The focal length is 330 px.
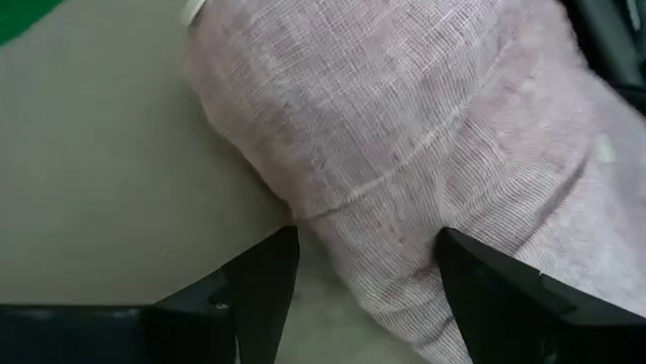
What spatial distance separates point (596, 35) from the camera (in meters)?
0.454

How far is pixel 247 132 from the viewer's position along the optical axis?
0.334 ft

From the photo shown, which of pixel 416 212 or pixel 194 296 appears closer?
pixel 194 296

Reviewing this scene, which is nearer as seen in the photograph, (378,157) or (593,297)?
(593,297)

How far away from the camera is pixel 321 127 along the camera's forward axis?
9.4 cm

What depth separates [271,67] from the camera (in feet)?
0.289

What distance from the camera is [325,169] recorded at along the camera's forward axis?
101mm

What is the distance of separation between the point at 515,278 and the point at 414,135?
0.047 m

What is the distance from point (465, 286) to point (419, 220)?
0.027 meters

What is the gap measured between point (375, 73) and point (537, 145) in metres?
0.070

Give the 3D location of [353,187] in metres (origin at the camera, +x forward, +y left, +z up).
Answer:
(0.102, -0.009, -0.002)

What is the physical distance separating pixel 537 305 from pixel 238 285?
0.057 m

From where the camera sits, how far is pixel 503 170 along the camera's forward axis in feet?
0.356

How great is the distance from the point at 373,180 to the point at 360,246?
0.92 inches

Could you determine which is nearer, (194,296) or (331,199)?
(194,296)

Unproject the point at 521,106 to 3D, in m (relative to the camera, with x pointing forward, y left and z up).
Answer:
(0.118, -0.071, 0.027)

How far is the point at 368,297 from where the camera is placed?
0.115 meters

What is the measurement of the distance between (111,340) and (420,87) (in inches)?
3.47

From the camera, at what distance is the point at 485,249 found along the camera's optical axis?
0.281 ft

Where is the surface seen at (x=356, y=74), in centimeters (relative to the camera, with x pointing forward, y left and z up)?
(8.9, -0.9, 2.9)

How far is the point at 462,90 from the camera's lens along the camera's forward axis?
9.9cm
